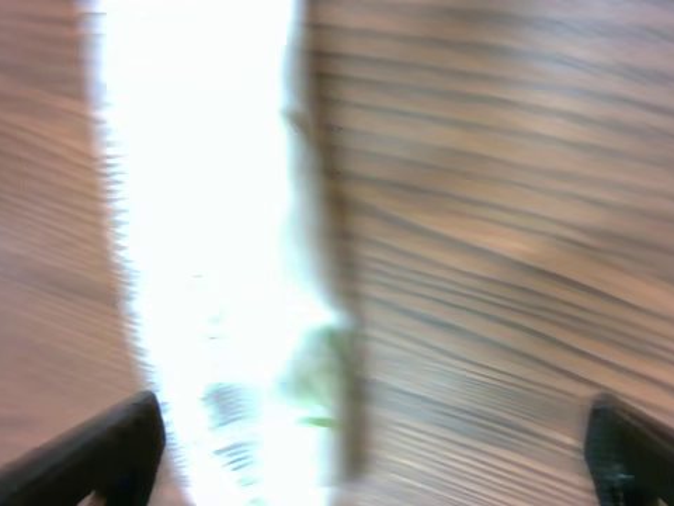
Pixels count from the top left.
i need the depth for the surface at (412, 115)
Answer in cm.
Answer: ~13.9 cm
i need the depth for the surface at (243, 374)
Answer in cm.
Answer: ~17.8 cm
i need the depth for the surface at (334, 33)
Answer in cm.
Answer: ~13.6 cm
i need the depth for the surface at (531, 194)
Answer in cm.
Answer: ~13.8 cm
